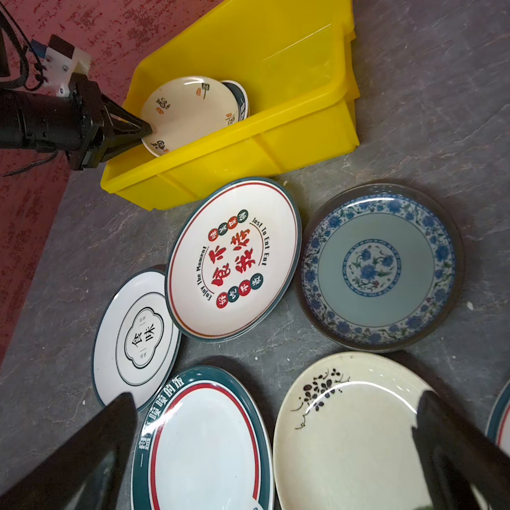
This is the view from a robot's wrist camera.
[request] hand right of the top plate at pixel (x=235, y=252)? (Y/N)
[reply] Y
[request] To put the teal-rimmed plate at pixel (x=201, y=464) at the top plate at pixel (x=235, y=252), which way in the frame must it move? Answer with up or down.
[reply] up
[request] Should the robot shift its gripper right or left to make more space between the gripper and the teal-rimmed plate at pixel (x=201, y=464)?
[reply] right
